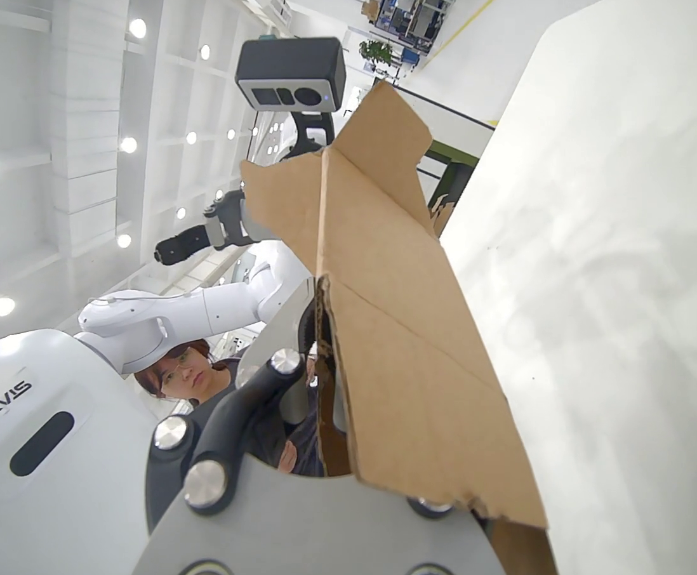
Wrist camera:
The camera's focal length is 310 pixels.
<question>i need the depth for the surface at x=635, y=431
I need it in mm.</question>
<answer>202 mm</answer>
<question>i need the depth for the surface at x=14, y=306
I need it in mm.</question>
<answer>3400 mm</answer>
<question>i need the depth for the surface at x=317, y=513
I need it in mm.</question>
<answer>56 mm</answer>
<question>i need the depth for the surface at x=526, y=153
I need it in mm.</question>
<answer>429 mm</answer>
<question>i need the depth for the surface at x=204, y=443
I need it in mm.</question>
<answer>64 mm</answer>
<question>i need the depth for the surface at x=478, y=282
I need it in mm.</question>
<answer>460 mm</answer>
